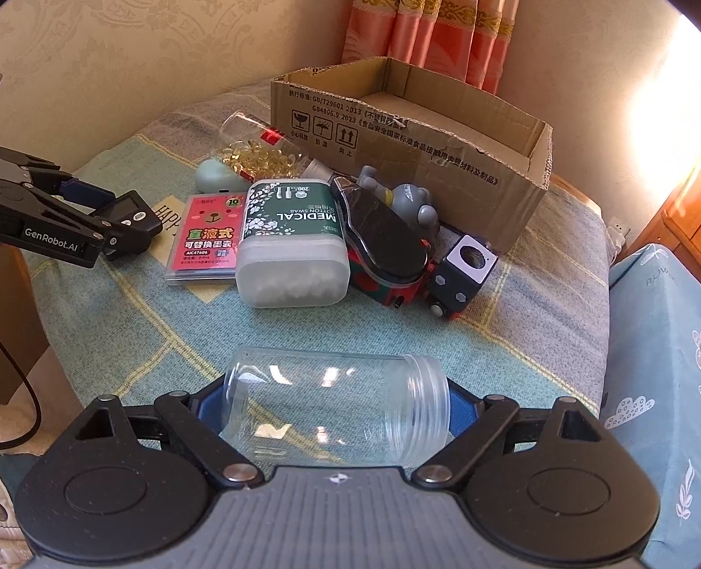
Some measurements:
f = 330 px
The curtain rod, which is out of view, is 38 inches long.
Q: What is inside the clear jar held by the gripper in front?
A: Nothing is inside it; the clear jar in the gripper is empty.
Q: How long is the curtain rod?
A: 38 inches
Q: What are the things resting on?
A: A table with a patchwork-style cloth
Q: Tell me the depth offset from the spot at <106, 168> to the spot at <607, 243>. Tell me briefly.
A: Just about 76 millimetres.
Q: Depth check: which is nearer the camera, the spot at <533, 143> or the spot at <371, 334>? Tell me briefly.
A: The spot at <371, 334>, I think.
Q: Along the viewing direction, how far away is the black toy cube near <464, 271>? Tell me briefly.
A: Estimated at 176 millimetres.
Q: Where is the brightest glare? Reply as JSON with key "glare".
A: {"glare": "upper right, on the wall"}
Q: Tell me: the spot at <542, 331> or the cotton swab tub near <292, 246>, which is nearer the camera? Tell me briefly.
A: The cotton swab tub near <292, 246>.
